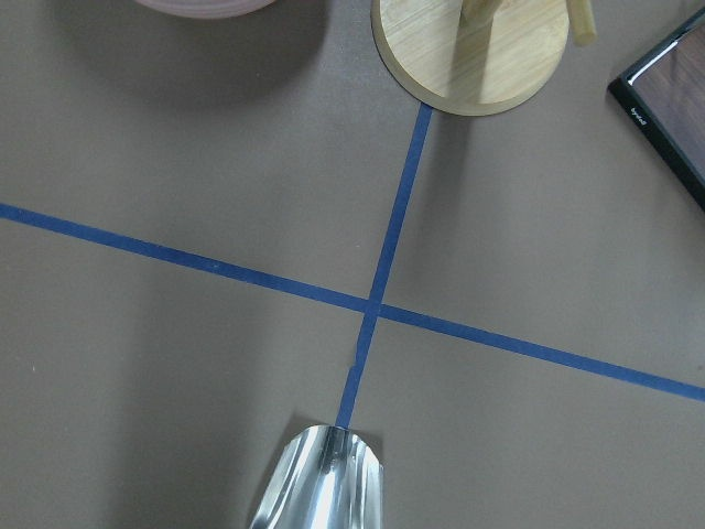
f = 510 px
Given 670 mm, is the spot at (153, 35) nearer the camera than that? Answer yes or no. Yes
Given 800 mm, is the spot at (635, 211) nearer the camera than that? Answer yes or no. Yes
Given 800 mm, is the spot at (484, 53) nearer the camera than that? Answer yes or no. Yes
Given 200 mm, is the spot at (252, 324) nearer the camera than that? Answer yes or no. No
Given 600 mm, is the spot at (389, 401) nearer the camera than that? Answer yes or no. Yes
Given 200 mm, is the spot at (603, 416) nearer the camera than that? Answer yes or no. No
